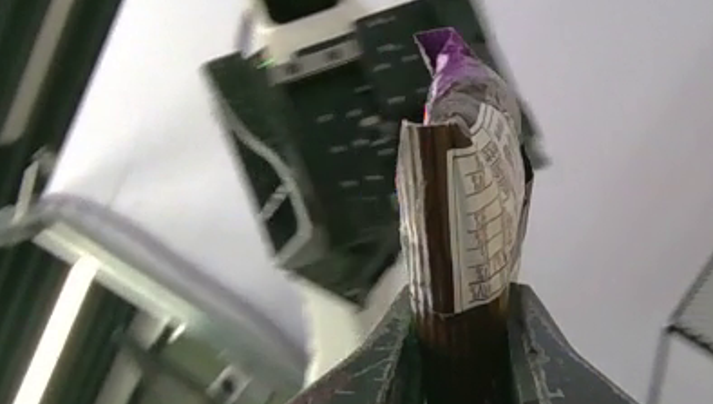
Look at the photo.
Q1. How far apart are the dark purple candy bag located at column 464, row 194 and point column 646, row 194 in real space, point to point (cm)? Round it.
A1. 79 cm

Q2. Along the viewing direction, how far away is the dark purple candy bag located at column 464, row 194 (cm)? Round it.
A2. 11 cm

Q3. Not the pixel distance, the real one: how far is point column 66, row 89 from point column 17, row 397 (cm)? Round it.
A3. 172 cm

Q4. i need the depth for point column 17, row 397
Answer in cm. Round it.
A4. 394 cm

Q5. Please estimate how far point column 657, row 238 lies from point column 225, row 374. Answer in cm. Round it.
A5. 56 cm

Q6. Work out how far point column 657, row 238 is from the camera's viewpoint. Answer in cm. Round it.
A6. 84 cm

